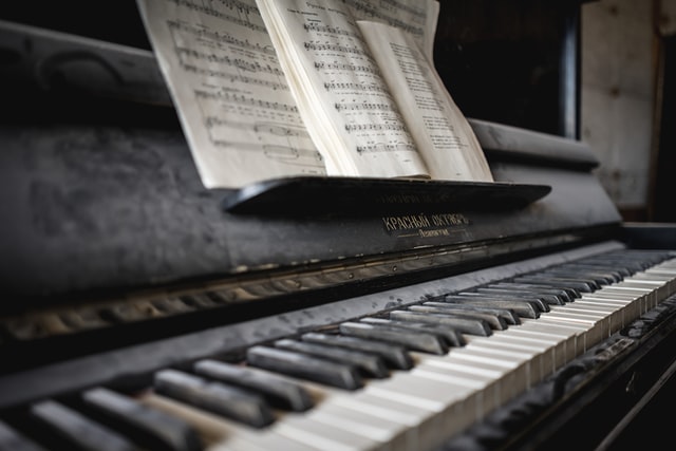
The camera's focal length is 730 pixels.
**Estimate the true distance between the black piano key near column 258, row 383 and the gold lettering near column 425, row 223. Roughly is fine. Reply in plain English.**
A straight line from the black piano key near column 258, row 383 to the gold lettering near column 425, row 223 would be 36 centimetres long.

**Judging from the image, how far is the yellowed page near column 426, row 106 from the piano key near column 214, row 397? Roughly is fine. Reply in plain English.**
The yellowed page near column 426, row 106 and the piano key near column 214, row 397 are 48 centimetres apart.

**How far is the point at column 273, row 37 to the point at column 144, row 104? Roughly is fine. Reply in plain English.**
The estimated distance from the point at column 144, row 104 to the point at column 273, row 37 is 16 centimetres.

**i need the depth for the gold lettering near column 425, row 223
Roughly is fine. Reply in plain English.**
The distance between the lens and the gold lettering near column 425, row 223 is 78 centimetres.

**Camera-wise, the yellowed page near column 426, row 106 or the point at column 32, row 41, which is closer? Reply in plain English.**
Between the yellowed page near column 426, row 106 and the point at column 32, row 41, the one closer to the camera is the point at column 32, row 41.

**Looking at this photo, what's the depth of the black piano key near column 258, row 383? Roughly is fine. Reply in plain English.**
In camera coordinates, the black piano key near column 258, row 383 has a depth of 46 centimetres.

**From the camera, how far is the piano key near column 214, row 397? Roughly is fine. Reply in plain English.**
In this image, the depth of the piano key near column 214, row 397 is roughly 45 centimetres.

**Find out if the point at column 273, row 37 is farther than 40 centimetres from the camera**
yes

